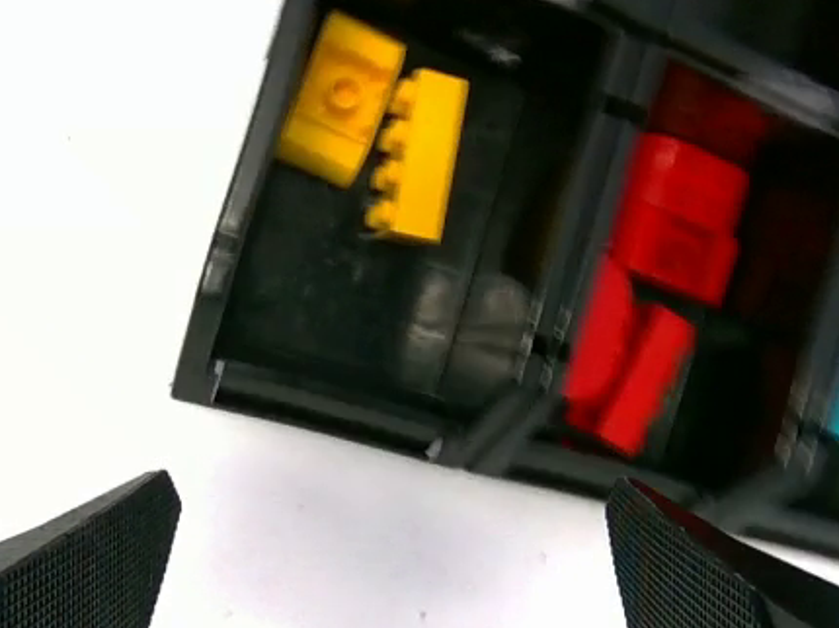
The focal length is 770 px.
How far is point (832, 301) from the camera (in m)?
0.297
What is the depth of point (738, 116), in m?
0.296
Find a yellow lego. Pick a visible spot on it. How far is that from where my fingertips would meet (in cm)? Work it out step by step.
Where the fingertips would meet: at (388, 489), depth ≈ 14.9 cm
Yellow lego: at (332, 121), depth ≈ 29.8 cm
Forward = object depth - fingertip depth = 29.8 - 14.9 = 14.9 cm
Right of the fingertips ≈ -2.8 cm
Down from the fingertips ≈ -12.6 cm
Total distance = √(forward² + right² + down²) = √(14.9² + (-2.8)² + (-12.6)²) = 19.7 cm
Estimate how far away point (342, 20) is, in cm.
29.6
